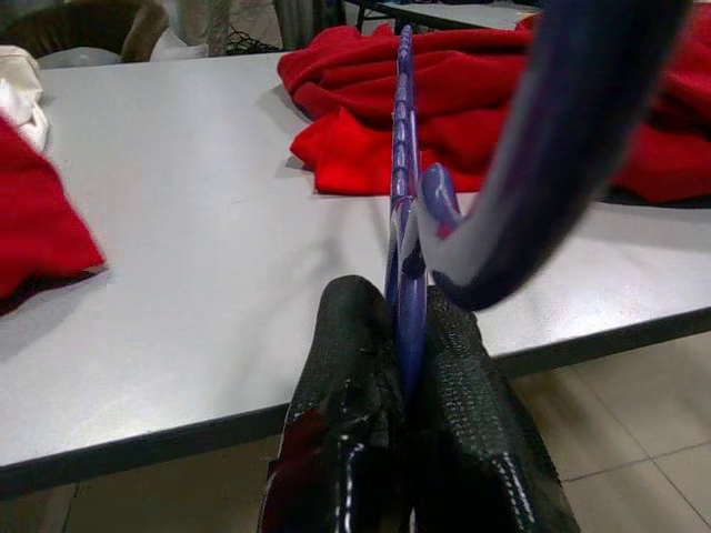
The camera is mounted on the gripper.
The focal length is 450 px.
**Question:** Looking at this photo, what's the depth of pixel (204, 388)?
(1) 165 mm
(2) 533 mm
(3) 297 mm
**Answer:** 1

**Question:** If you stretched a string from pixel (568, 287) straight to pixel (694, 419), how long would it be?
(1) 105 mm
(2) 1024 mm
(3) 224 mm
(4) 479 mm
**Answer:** 2

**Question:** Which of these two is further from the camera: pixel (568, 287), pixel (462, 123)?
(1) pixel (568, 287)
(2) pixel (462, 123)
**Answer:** 2

